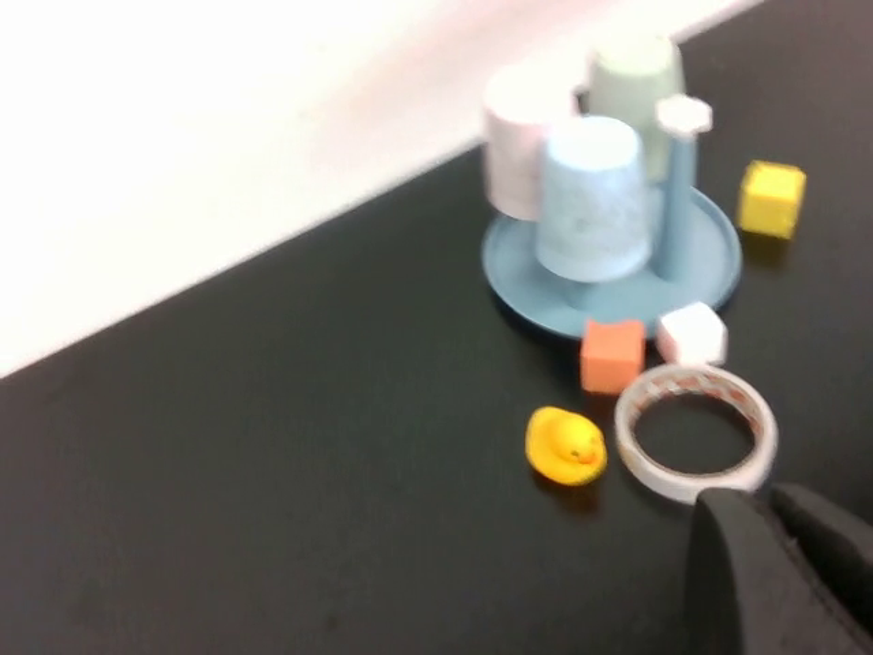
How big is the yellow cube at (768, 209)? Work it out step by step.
Real span ≈ 5.5 cm
Edge pixels: (764, 234), (777, 164)
Span in pixels = sqrt((777 - 764)^2 + (234 - 164)^2) = 71 px
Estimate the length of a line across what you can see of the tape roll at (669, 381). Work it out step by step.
Real span ≈ 9.4 cm
Edge pixels: (617, 433), (776, 433)
Span in pixels = 776 - 617 = 159 px
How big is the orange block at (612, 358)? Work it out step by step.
Real span ≈ 4.7 cm
Edge pixels: (612, 324), (612, 393)
Span in pixels = 393 - 324 = 69 px
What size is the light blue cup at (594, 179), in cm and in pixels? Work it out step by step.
Real span ≈ 10.5 cm
Edge pixels: (594, 116), (594, 281)
Span in pixels = 281 - 116 = 165 px
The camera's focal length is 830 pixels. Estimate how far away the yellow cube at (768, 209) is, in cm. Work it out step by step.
Depth = focal length * real span / span in pixels = 830 * 5.5 / 71 = 64.3 cm
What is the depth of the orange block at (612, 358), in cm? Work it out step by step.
Depth = focal length * real span / span in pixels = 830 * 4.7 / 69 = 56.5 cm
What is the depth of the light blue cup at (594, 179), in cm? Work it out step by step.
Depth = focal length * real span / span in pixels = 830 * 10.5 / 165 = 52.8 cm
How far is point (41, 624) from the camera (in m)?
0.48
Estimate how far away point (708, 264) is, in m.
0.63
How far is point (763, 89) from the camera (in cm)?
77.6
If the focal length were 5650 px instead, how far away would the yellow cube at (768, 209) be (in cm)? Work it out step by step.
Depth = focal length * real span / span in pixels = 5650 * 5.5 / 71 = 437.7 cm
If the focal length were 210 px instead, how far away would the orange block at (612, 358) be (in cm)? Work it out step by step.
Depth = focal length * real span / span in pixels = 210 * 4.7 / 69 = 14.3 cm
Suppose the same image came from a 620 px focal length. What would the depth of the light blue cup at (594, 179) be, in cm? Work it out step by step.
Depth = focal length * real span / span in pixels = 620 * 10.5 / 165 = 39.5 cm
